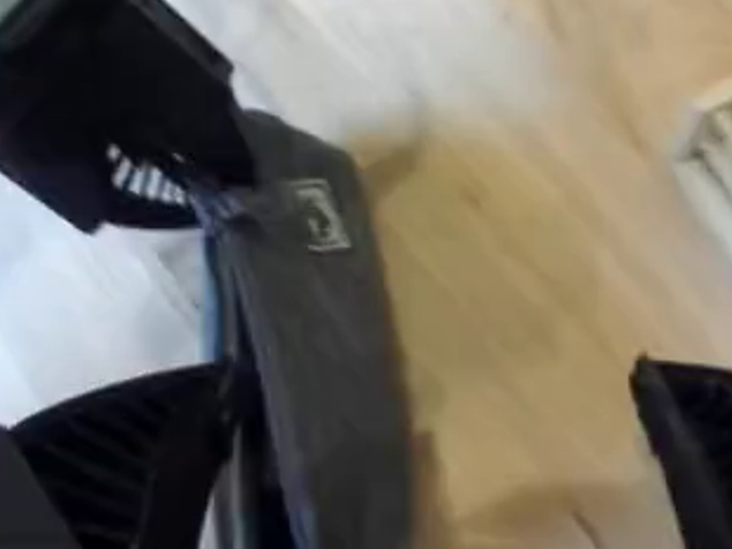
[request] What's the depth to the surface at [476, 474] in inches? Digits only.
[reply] 16.2
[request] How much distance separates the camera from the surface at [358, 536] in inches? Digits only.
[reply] 14.6
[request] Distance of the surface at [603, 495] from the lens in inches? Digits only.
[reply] 15.7
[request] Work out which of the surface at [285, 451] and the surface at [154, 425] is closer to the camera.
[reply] surface at [154, 425]
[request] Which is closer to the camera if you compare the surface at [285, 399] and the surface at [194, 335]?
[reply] surface at [285, 399]
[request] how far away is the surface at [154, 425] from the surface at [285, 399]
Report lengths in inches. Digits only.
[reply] 7.3
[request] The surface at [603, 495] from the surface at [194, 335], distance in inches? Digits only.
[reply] 8.7
